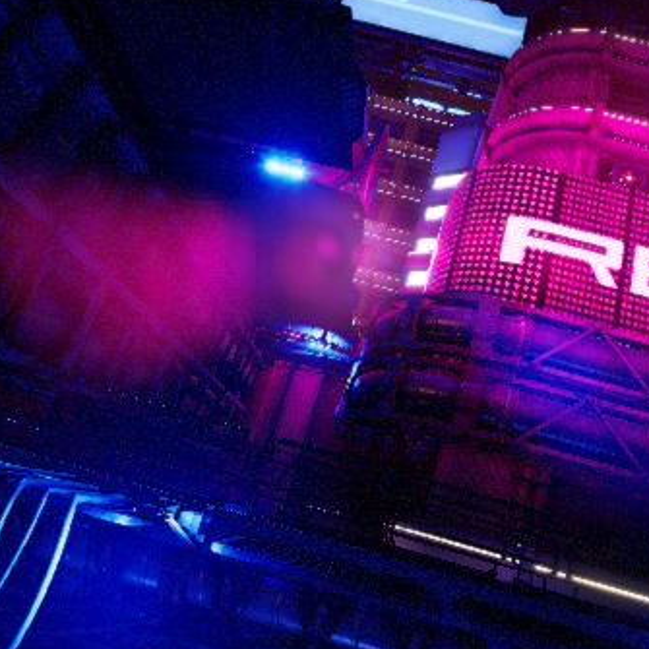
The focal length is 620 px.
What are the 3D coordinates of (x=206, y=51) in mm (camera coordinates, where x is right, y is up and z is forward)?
(-1830, 4333, 9567)

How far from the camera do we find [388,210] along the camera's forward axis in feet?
188

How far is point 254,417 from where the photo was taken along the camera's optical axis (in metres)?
31.2

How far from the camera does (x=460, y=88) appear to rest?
37445 mm

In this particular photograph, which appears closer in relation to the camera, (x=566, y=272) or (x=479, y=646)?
(x=479, y=646)

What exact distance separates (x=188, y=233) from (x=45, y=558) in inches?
313

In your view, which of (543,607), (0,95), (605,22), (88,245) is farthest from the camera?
(605,22)

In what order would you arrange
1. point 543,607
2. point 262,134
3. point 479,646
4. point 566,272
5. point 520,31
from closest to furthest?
point 543,607, point 479,646, point 262,134, point 566,272, point 520,31

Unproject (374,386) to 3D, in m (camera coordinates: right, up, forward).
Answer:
(1.92, -2.09, 22.62)

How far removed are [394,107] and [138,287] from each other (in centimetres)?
4975

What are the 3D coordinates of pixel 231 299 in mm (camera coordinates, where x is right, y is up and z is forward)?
(-3052, 1003, 21656)

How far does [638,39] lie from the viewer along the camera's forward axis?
26.6 m

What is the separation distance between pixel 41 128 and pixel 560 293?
18.5 meters

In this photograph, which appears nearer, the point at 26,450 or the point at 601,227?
the point at 26,450

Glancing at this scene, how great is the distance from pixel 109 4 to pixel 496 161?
942 inches

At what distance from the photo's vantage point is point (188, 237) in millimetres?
16412

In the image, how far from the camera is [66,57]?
9.94 m

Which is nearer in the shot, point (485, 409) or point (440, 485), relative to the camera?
point (440, 485)

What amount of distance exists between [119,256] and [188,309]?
4.87 m

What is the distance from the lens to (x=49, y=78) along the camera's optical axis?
10.1 meters

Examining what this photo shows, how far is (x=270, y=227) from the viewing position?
51.3ft

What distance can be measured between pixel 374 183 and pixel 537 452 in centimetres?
2276

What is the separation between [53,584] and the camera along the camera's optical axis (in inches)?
486
